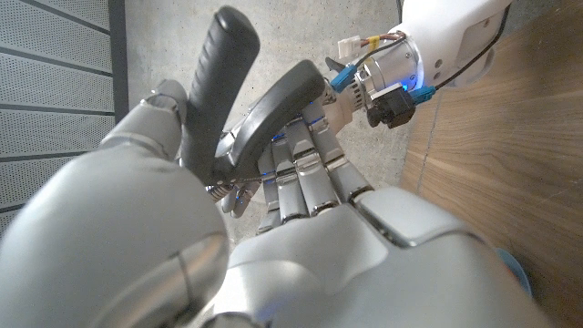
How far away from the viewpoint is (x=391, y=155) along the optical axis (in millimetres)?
786

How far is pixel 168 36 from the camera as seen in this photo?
1.065 m

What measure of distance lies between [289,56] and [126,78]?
3.217ft

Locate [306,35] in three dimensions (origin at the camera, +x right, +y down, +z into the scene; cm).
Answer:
(8.2, -51.5, 86.0)

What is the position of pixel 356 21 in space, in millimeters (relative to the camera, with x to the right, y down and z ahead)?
(272, -528, 795)

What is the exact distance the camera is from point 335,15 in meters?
0.812

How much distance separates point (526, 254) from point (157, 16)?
149.8 cm

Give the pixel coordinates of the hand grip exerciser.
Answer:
(215,89)

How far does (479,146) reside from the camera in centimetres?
33.4

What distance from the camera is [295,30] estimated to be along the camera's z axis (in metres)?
0.869

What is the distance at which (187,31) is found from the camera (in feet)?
3.380

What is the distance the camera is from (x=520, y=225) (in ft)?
0.791

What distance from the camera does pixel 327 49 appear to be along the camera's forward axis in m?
0.846
